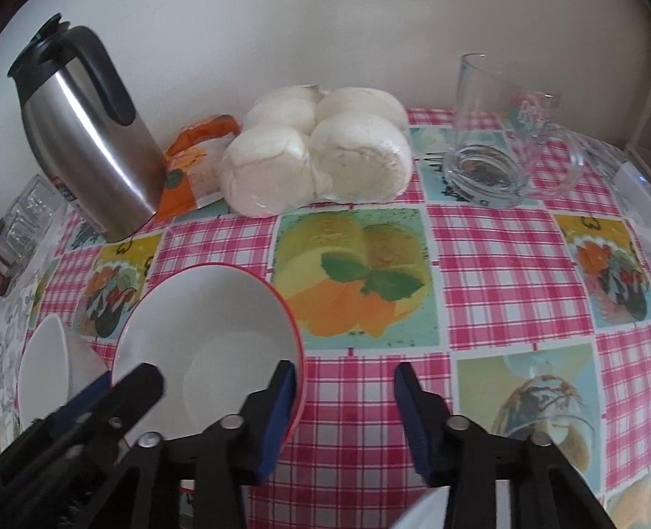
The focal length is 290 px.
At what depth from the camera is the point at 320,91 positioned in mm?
233

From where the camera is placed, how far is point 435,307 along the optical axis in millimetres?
173

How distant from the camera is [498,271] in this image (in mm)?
179

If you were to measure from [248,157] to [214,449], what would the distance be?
0.18m

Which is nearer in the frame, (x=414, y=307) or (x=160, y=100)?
(x=414, y=307)

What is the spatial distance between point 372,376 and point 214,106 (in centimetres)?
40.7

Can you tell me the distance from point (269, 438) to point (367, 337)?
109 mm

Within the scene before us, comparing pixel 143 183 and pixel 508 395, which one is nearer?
pixel 508 395

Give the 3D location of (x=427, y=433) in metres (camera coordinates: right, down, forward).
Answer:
(0.029, 0.048, 0.068)

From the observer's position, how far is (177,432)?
0.440 feet

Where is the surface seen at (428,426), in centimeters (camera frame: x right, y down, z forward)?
(3.0, 4.7, 7.1)

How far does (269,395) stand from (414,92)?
15.61 inches

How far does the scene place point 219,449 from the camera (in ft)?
0.20

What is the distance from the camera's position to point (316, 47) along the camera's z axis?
0.943ft

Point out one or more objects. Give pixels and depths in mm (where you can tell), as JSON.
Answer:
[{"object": "glass mug", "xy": [496, 141]}, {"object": "red-rimmed bowl", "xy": [207, 337], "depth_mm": 175}]

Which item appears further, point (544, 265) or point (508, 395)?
point (544, 265)

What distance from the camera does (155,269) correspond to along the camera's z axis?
0.773ft

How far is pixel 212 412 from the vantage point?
0.16 m
